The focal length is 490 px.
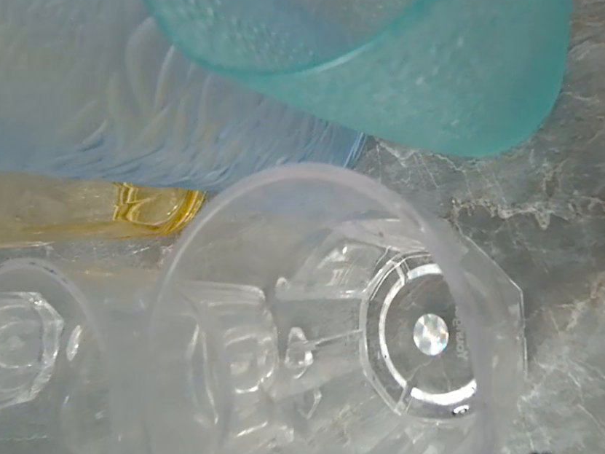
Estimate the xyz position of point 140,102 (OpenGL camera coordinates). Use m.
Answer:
(-0.033, 0.026, -0.117)

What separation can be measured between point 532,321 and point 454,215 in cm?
4.5

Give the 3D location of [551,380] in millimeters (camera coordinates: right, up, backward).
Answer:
(82, -48, -150)

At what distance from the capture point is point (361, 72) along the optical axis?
7.8cm

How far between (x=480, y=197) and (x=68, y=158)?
0.403 feet

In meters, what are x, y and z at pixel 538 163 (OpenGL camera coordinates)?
(0.082, 0.020, -0.156)

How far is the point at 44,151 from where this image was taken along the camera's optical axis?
122 mm

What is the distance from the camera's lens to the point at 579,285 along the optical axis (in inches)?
5.75

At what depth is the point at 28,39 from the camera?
9.5 cm

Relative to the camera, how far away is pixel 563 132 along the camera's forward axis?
15.1 centimetres

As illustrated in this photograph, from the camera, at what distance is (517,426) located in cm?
15.6

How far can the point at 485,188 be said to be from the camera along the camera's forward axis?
0.548 feet

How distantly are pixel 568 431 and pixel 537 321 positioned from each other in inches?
1.32

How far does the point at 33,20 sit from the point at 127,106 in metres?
0.03

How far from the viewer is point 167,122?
0.13 metres

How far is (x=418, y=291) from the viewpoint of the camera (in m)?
0.17
